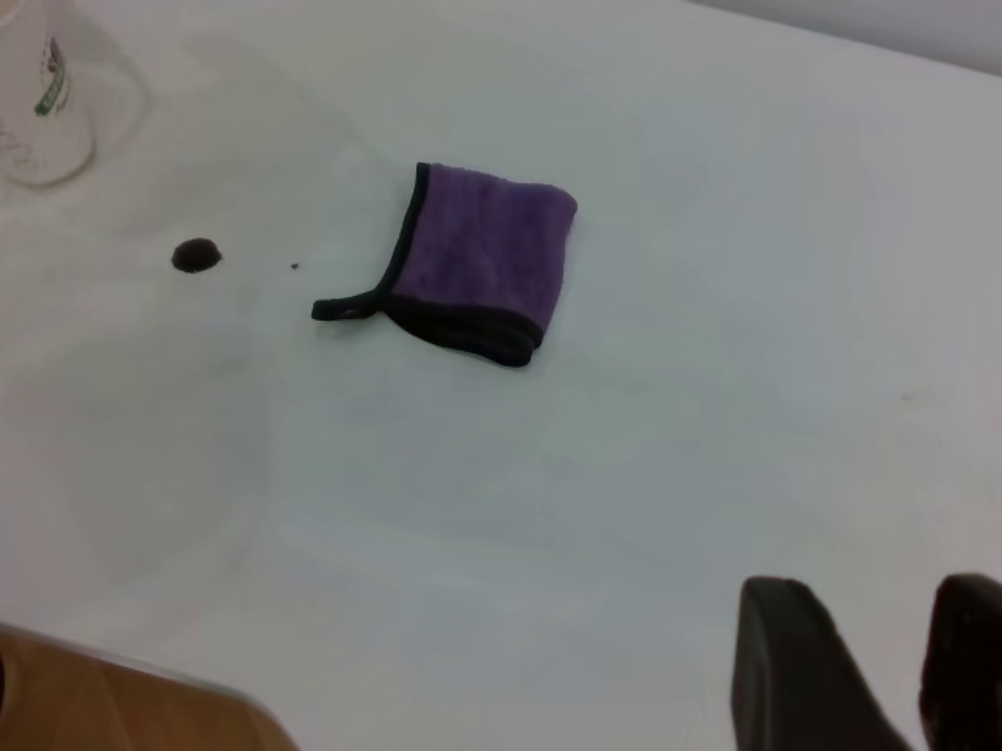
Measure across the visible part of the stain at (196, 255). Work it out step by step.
Physical size ≈ 2.8 cm
Endpoints: (173, 255), (221, 255)
Apparent size = 221 - 173 = 48 px
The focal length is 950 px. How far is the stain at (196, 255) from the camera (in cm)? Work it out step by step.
Distance = focal length × physical size / apparent size = 950 × 2.8 / 48 = 55.4 cm
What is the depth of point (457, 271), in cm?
57.0
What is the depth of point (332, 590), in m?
0.472
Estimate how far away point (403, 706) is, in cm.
44.6
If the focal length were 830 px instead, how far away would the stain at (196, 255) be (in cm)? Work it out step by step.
Distance = focal length × physical size / apparent size = 830 × 2.8 / 48 = 48.4 cm
